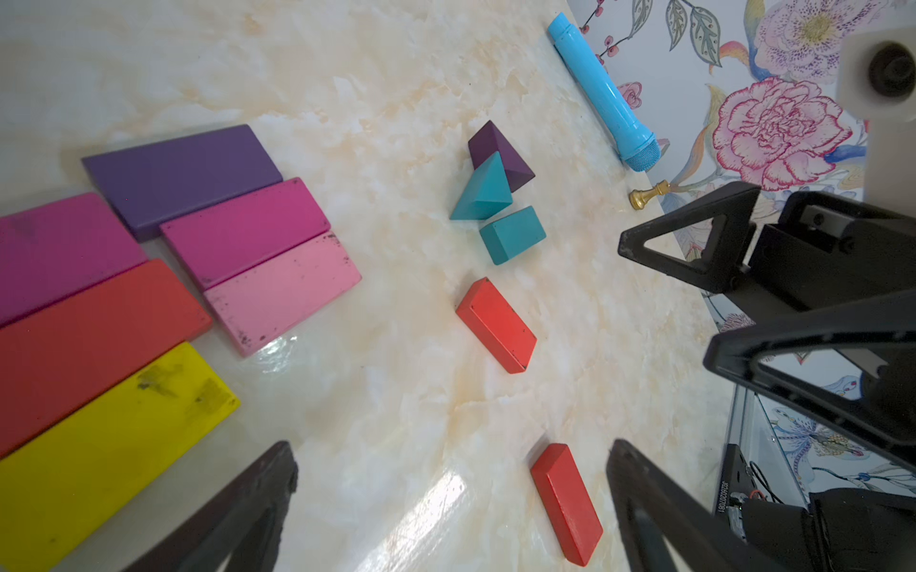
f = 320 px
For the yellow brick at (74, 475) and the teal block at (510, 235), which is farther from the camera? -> teal block
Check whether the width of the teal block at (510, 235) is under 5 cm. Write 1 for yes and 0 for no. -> 1
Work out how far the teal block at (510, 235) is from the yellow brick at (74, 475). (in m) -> 0.24
